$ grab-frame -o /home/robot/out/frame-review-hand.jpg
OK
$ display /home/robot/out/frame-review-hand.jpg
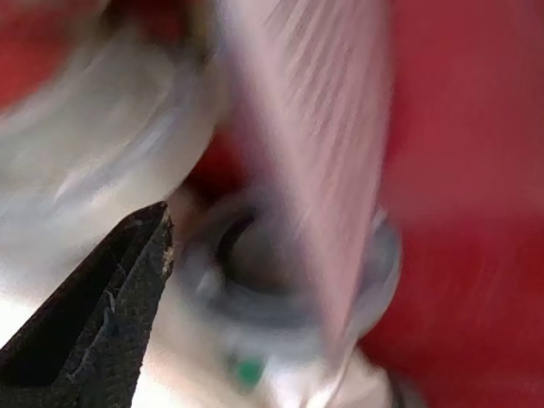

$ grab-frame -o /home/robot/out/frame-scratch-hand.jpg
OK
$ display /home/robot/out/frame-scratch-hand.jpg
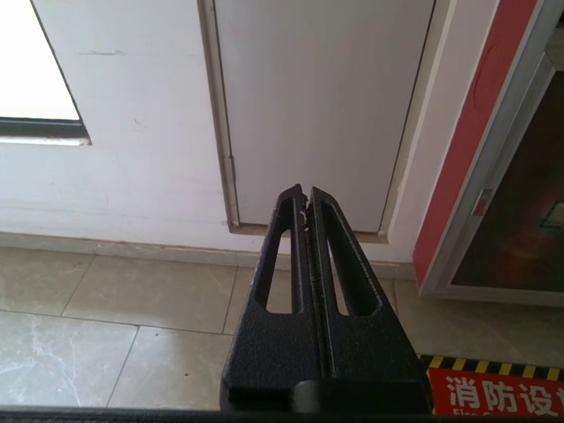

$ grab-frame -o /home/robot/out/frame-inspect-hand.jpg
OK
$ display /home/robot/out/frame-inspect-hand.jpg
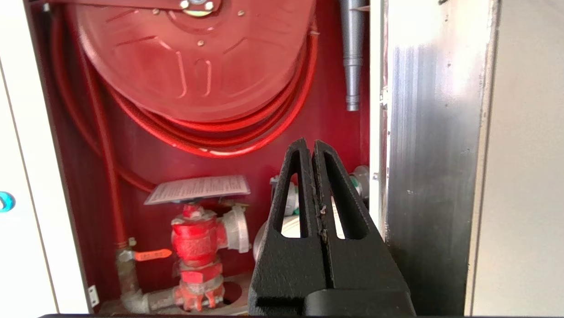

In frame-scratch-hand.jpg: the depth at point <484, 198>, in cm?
94.1 cm.

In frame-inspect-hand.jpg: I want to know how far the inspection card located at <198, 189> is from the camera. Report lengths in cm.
59.6 cm.

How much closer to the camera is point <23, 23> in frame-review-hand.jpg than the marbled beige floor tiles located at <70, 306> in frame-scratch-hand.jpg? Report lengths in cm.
122.6 cm.

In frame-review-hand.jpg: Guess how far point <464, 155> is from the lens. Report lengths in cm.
27.6 cm.

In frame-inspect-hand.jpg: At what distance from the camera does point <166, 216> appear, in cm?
70.2 cm.

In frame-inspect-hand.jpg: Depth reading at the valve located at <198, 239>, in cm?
60.4 cm.

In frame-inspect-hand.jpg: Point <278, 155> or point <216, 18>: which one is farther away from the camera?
Point <278, 155>.

